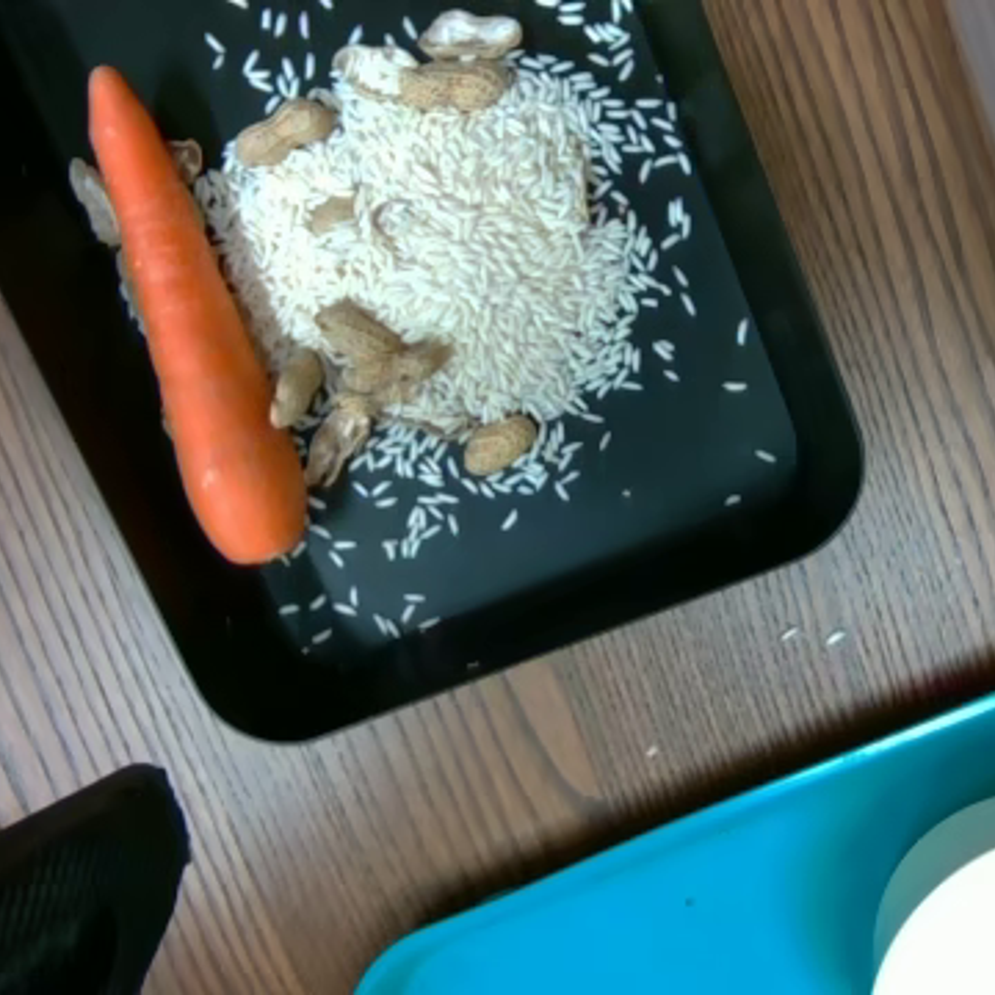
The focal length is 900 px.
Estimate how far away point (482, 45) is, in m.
0.240
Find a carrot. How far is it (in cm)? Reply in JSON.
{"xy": [236, 454], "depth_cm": 24.0}
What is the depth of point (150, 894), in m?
0.090
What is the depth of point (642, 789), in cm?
28.5
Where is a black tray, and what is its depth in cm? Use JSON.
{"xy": [623, 551], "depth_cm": 26.8}
